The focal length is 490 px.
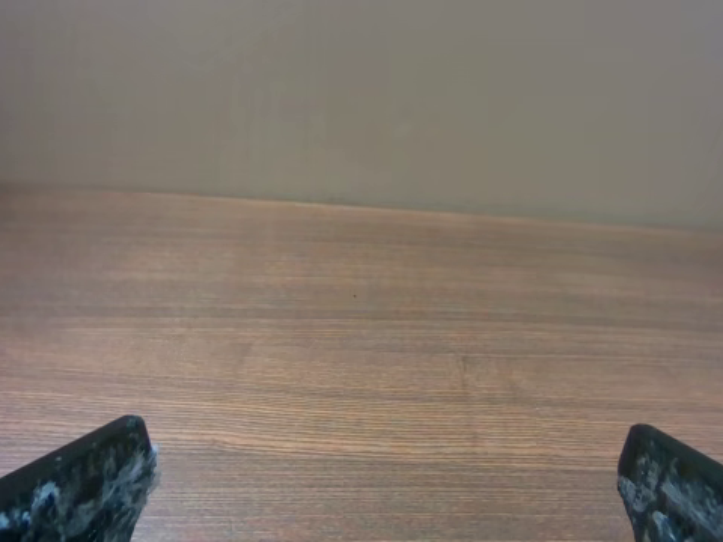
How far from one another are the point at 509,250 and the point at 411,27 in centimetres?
26.4

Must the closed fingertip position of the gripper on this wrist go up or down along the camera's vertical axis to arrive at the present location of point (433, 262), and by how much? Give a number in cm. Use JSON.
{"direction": "up", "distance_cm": 4.3}

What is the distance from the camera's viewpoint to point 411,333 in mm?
401

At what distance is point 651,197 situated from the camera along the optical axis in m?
0.608

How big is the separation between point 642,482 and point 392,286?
37.6 cm

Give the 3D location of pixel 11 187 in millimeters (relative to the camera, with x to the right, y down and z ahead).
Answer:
(-418, -100, 607)

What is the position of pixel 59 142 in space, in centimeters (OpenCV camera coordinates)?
(-35.7, -15.3, 59.9)

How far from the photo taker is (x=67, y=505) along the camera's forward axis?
0.074 meters

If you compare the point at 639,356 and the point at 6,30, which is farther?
the point at 6,30

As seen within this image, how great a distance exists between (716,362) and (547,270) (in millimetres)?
172

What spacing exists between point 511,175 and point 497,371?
31.8cm

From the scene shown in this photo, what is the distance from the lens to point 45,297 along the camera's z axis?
41.9 cm

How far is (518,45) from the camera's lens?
20.73 inches

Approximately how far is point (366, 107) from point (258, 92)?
124mm

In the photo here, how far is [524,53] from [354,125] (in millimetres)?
207

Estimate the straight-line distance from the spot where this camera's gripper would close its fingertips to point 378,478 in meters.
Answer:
0.206

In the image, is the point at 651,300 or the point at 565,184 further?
the point at 565,184

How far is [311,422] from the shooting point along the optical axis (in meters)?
0.316

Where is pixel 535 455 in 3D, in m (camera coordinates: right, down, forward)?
(0.109, 0.116, 0.299)

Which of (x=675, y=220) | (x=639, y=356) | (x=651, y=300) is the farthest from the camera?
(x=675, y=220)

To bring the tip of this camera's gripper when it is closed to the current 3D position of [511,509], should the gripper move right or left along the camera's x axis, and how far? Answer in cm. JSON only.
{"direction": "right", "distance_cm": 7.9}

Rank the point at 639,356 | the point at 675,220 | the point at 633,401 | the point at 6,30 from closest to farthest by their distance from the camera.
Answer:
1. the point at 633,401
2. the point at 639,356
3. the point at 6,30
4. the point at 675,220

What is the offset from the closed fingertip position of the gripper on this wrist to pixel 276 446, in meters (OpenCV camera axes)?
(-0.056, 0.072, 0.204)

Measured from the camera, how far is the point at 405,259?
0.507 m

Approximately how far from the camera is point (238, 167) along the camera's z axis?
0.609 m

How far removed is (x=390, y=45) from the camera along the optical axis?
533 millimetres

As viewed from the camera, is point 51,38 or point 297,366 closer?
point 297,366
